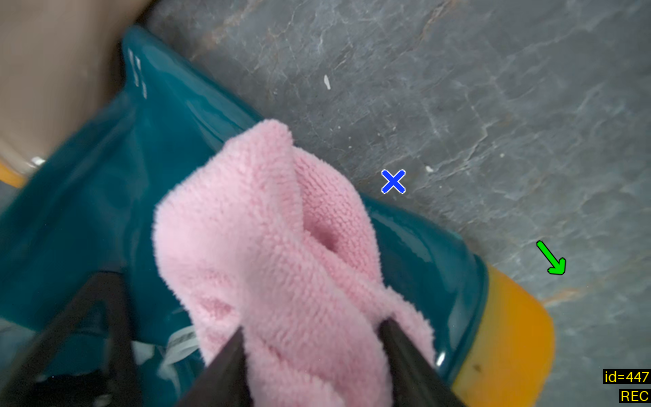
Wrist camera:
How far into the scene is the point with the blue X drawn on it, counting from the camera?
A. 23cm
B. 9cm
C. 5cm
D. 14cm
D
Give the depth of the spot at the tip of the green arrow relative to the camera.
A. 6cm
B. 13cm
B
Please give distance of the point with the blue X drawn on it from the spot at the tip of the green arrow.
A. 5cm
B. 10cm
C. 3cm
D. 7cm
B
